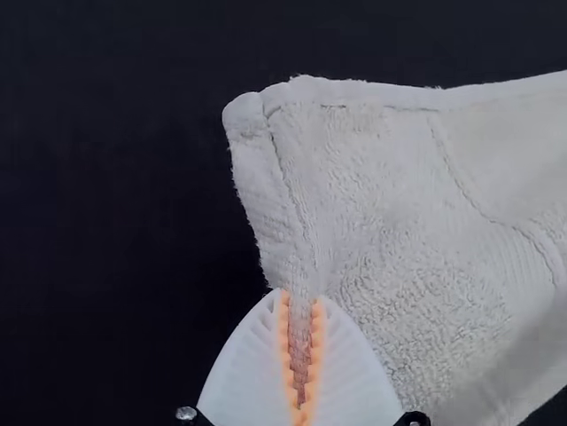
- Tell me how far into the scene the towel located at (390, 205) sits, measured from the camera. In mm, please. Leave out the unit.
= 151
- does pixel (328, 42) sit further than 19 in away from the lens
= no
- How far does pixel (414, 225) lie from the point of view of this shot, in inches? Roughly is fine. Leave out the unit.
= 6
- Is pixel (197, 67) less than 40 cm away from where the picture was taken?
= yes
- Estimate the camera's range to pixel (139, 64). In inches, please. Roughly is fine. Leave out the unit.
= 8
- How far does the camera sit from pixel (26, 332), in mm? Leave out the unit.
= 155
